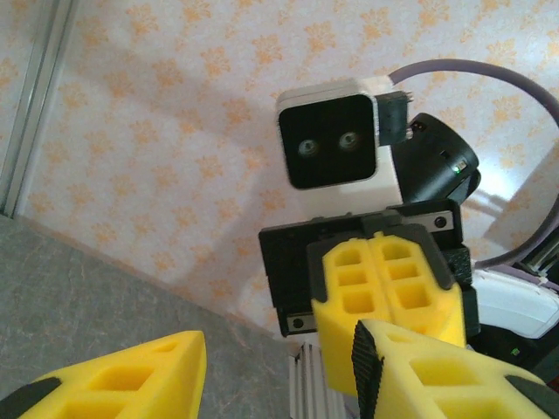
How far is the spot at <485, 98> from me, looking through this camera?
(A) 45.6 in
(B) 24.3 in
B
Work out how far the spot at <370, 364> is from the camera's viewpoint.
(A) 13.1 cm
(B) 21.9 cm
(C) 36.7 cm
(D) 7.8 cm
D
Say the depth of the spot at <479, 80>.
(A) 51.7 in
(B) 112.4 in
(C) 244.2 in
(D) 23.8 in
D
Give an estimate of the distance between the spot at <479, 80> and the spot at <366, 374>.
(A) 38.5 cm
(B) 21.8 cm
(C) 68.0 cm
C
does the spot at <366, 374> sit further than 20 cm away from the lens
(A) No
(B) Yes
A
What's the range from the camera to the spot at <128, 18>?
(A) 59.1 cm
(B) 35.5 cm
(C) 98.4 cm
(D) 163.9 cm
A
